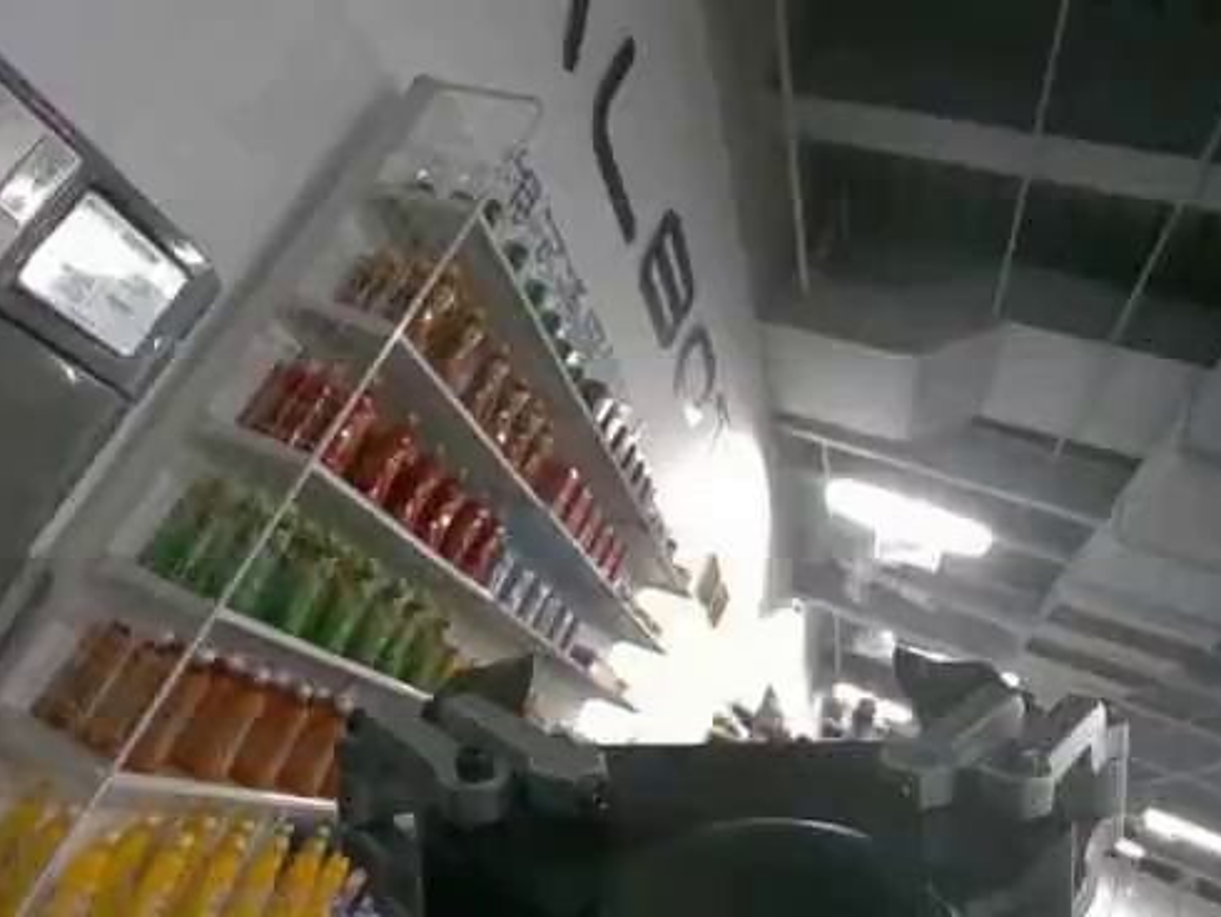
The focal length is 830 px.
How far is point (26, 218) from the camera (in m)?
0.563
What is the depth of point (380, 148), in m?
1.823
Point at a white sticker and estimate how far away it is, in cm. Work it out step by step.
Position in the image: (100, 272)
Opposite edges: (71, 319), (137, 231)
Size in the image = √((137 − 71)² + (319 − 231)²) = 110 px
True size ≈ 8.2 cm
Depth = focal length × true size / size in the image = 830 × 8.2 / 110 = 61.9 cm
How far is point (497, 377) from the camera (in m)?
2.090
